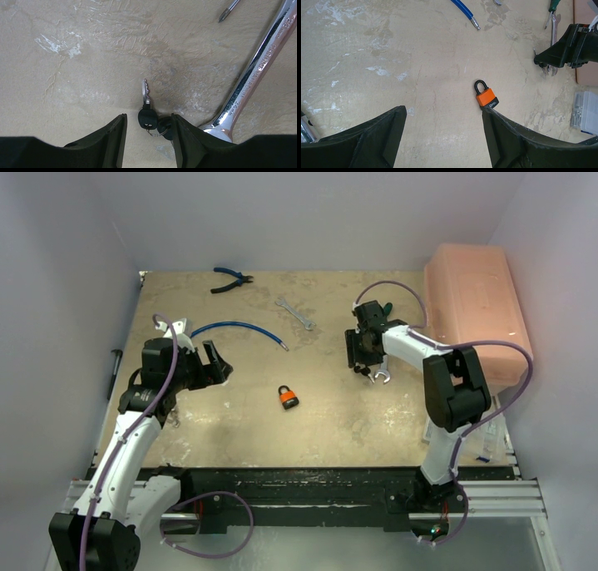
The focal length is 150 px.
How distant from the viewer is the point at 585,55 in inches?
13.11

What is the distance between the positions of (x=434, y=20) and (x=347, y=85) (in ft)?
0.69

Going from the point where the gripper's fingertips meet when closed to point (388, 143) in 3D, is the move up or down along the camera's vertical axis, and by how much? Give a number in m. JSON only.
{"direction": "down", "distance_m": 0.018}

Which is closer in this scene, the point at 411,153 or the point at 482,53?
the point at 411,153

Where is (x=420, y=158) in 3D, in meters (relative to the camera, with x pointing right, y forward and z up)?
(-0.063, 0.297, -0.146)

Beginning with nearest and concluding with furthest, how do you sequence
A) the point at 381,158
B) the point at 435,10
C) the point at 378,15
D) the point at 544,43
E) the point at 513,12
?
1. the point at 381,158
2. the point at 378,15
3. the point at 435,10
4. the point at 513,12
5. the point at 544,43

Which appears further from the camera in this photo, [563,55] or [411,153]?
[563,55]

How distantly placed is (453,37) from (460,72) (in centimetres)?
8.2

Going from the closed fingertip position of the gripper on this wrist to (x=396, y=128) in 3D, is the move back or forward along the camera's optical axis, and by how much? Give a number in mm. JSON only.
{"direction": "back", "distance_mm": 24}

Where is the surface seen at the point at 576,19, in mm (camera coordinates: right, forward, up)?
(460, 551, 244)

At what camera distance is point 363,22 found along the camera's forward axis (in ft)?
0.87

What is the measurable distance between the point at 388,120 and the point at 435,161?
241mm

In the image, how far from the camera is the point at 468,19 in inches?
14.16

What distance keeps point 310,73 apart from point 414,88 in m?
0.16

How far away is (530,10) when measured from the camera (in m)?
0.46

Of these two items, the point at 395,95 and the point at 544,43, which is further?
the point at 544,43

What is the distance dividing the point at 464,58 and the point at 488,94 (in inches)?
3.94

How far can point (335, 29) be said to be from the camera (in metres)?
0.25

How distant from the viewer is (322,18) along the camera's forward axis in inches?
9.44

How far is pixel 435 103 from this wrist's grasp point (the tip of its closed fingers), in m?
0.17

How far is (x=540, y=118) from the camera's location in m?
0.46

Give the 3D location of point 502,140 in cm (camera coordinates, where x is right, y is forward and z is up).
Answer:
(3.2, 9.4, -3.5)

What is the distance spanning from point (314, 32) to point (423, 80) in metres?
0.19

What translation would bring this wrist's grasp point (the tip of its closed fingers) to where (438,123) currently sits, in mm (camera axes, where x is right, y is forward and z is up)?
(-19, 168, -57)

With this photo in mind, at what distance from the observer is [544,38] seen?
482 millimetres

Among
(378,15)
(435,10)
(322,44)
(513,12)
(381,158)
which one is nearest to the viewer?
(381,158)

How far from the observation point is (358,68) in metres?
0.26
